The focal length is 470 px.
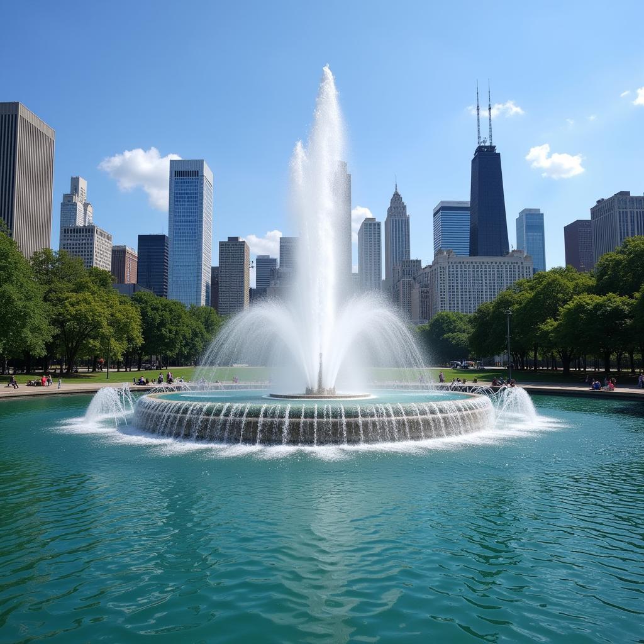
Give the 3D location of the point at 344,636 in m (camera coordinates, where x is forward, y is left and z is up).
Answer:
(5.91, -0.28, -3.96)

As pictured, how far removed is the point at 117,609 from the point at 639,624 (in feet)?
23.3

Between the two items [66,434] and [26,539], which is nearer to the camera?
[26,539]

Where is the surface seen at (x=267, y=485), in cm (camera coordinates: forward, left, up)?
(1272, 147, -444)

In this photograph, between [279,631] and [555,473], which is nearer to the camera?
[279,631]

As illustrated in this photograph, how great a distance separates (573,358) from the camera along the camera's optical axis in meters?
78.1

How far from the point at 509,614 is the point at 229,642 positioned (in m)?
3.78

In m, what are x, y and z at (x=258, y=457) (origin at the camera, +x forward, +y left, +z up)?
(16.28, 2.19, -4.70)

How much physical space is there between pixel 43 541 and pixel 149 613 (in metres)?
3.93

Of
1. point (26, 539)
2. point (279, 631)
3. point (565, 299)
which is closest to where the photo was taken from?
point (279, 631)

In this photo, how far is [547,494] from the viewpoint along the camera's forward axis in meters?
12.1

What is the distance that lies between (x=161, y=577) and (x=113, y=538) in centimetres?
219

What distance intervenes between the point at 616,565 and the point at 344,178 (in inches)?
1043

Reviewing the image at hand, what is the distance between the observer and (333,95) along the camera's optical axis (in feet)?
96.3

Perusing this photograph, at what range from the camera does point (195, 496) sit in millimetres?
11844

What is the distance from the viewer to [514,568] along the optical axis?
7.90 meters

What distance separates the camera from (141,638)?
5.86 metres

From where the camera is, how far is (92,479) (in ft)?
44.4

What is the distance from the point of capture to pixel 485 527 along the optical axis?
975cm

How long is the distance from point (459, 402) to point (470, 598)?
51.2 ft

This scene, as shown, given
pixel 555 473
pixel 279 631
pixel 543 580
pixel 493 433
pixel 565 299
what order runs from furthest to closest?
pixel 565 299, pixel 493 433, pixel 555 473, pixel 543 580, pixel 279 631

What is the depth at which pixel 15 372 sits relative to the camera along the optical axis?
75438mm

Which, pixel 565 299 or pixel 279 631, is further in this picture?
pixel 565 299
